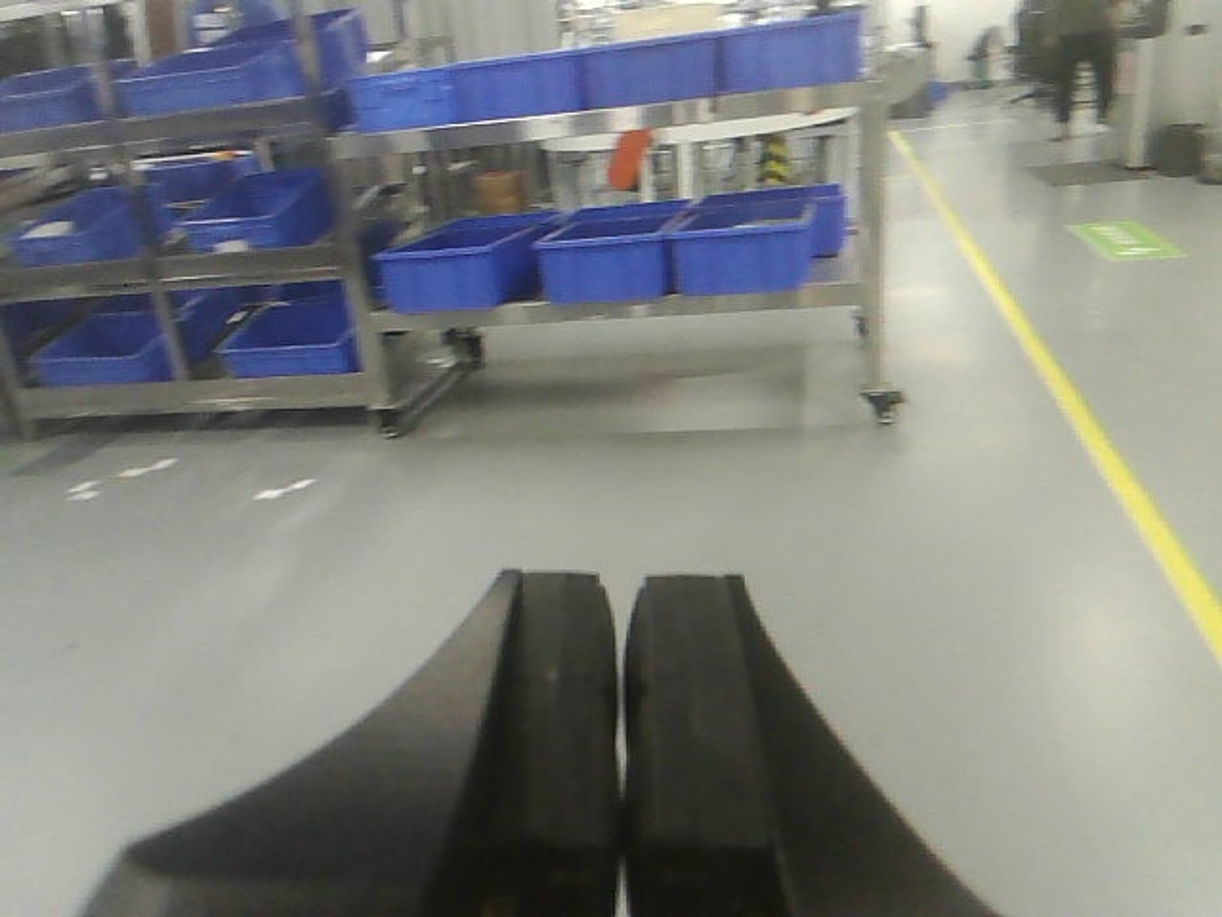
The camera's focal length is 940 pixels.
The glossy plastic bin near column 652, row 71 — how long is it?
Options: 0.32 m | 0.20 m
Answer: 0.32 m
